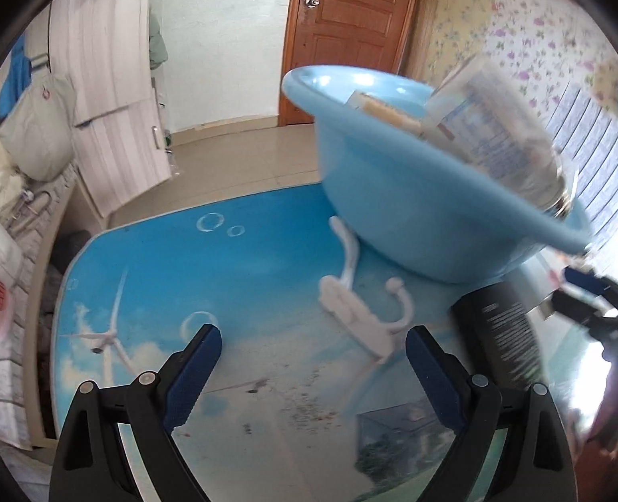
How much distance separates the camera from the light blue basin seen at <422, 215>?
0.100 meters
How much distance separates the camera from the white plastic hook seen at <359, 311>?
0.132 meters
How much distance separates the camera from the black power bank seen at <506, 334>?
0.102 meters
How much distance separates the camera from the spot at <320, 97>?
0.087 meters
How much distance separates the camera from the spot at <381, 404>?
0.100 meters
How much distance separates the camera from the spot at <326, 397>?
0.101 meters
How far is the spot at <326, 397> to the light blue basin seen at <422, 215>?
0.095 meters
